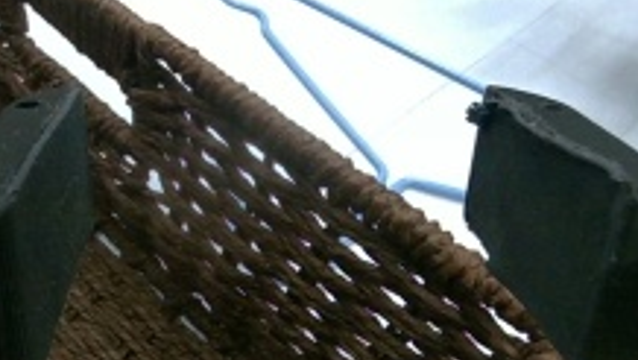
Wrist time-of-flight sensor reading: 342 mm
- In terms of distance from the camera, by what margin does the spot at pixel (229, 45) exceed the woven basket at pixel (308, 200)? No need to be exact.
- 0.20 m
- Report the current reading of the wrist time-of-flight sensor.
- 342 mm
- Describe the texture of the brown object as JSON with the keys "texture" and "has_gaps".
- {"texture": "woven", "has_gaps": true}
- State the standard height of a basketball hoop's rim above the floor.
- 10 feet (about 3.05 m)
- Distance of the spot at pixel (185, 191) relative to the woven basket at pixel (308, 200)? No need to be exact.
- 0.06 m
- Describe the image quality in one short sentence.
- The image is slightly blurry and low in resolution, with a very bright background.
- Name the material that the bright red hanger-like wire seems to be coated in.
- The wire is light blue, not red.
